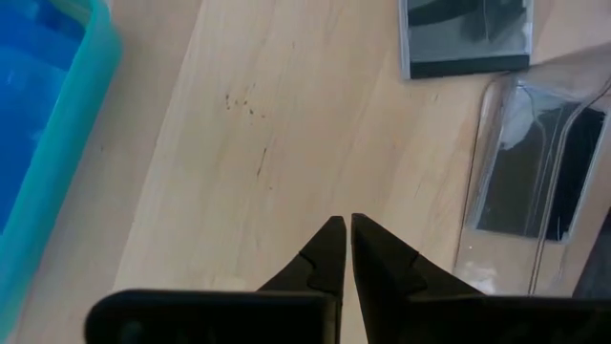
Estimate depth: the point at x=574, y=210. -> roughly 13.7 in
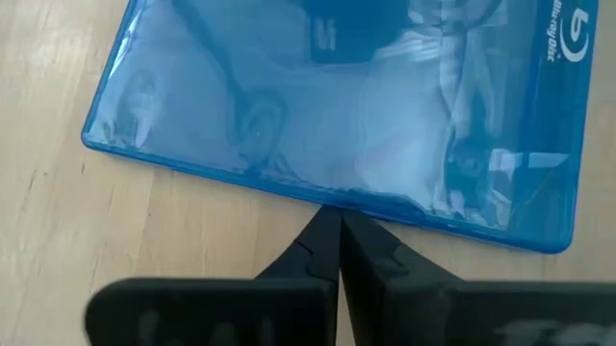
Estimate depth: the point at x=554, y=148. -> roughly 3.8 in
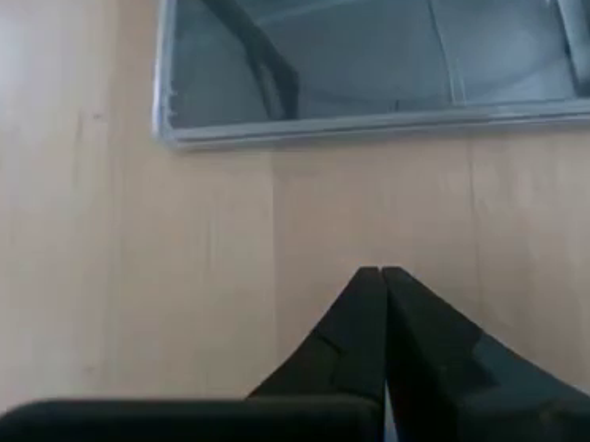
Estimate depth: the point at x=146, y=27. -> roughly 5.5 in
